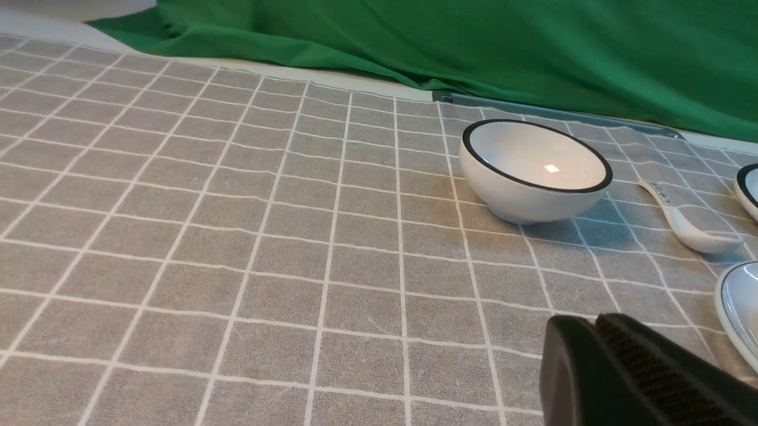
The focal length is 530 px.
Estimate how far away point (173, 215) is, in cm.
35.7
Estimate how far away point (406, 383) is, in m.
0.278
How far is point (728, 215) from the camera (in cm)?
48.9
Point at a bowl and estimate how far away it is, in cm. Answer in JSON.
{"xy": [530, 187], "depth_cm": 36.3}
